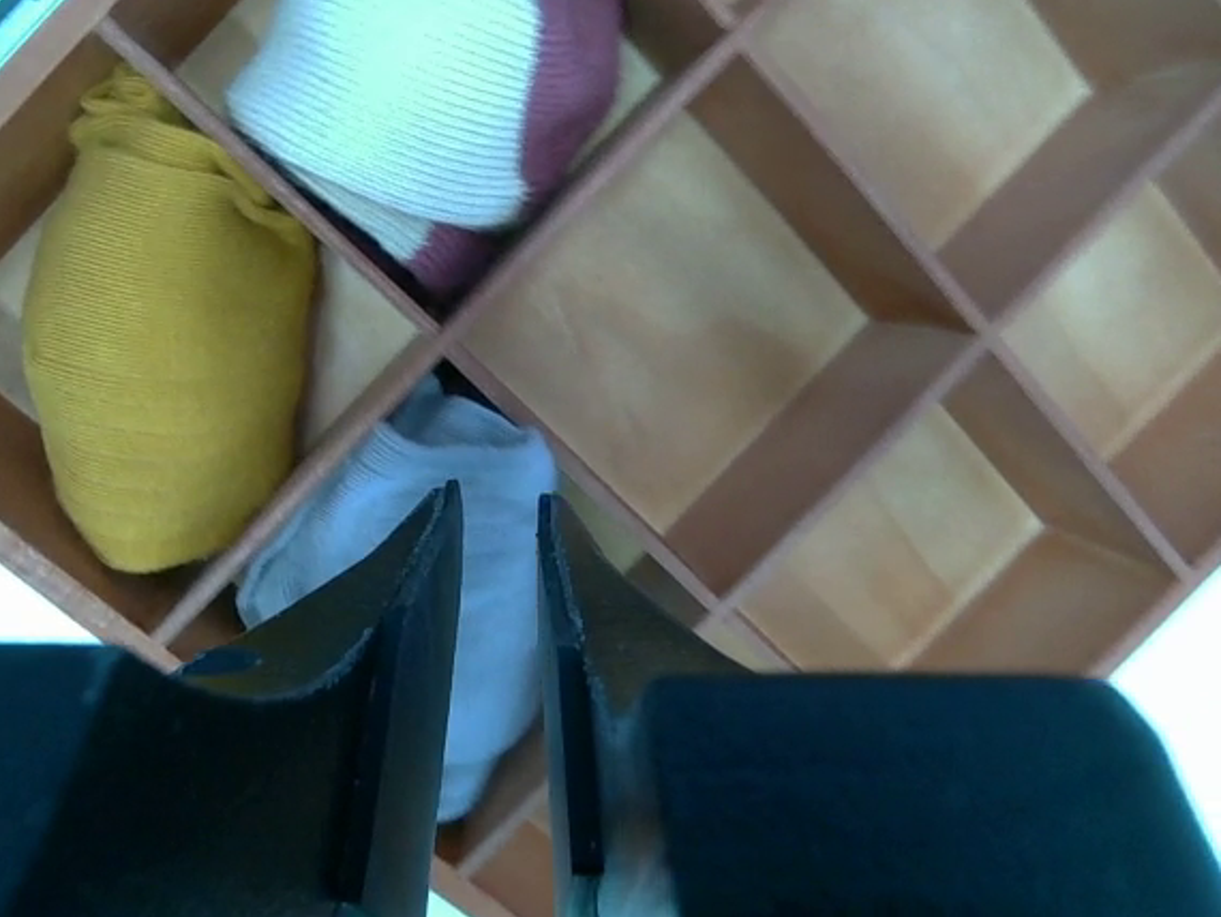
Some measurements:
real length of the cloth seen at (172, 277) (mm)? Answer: 87
